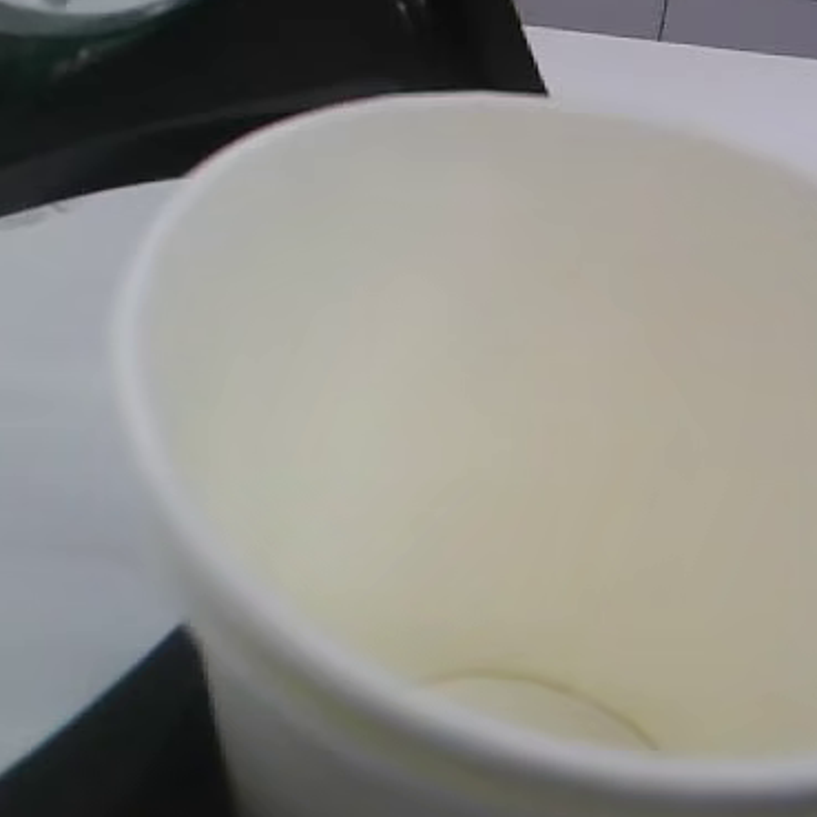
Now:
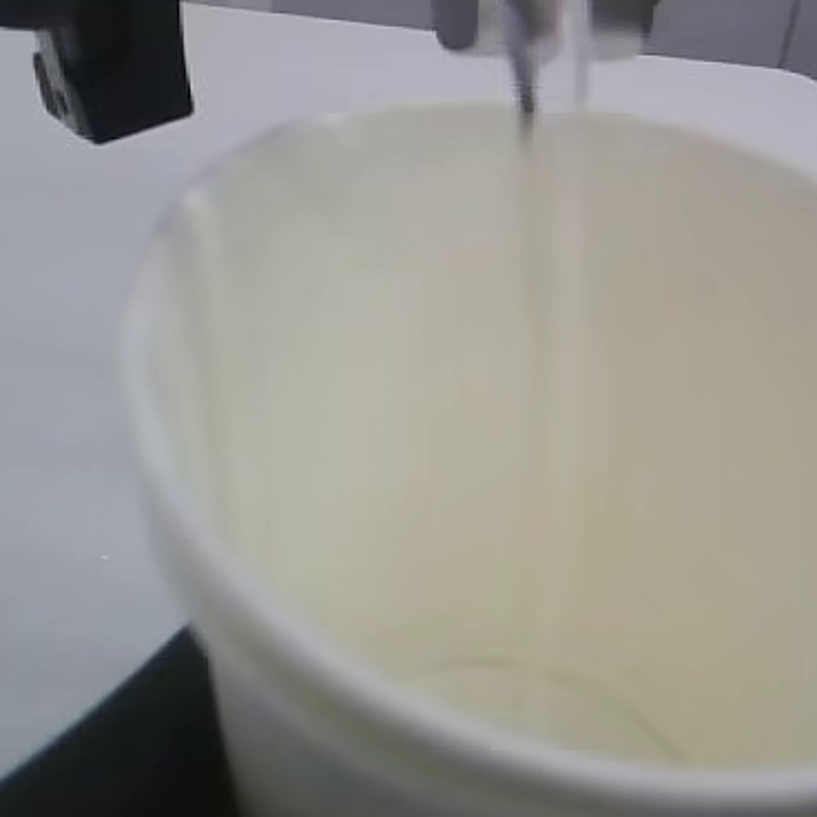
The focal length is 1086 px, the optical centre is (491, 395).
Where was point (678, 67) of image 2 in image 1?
out of view
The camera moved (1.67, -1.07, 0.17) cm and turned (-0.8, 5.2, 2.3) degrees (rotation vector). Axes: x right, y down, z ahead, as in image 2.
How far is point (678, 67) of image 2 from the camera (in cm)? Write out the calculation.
In image 1: out of view, so can't triangulate
Estimated depth ≈ 59.1 cm
